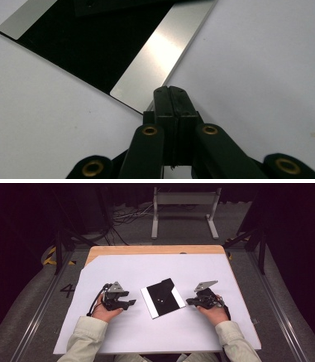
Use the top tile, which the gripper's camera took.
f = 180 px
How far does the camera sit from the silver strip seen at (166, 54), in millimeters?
Approx. 139 mm.
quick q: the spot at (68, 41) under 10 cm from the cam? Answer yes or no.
No.
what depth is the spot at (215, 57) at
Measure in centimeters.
Approx. 13.8 cm.
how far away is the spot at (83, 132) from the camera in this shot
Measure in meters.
Approx. 0.122 m.
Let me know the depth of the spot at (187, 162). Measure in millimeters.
Approx. 77 mm.
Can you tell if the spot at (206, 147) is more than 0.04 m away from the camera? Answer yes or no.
Yes.
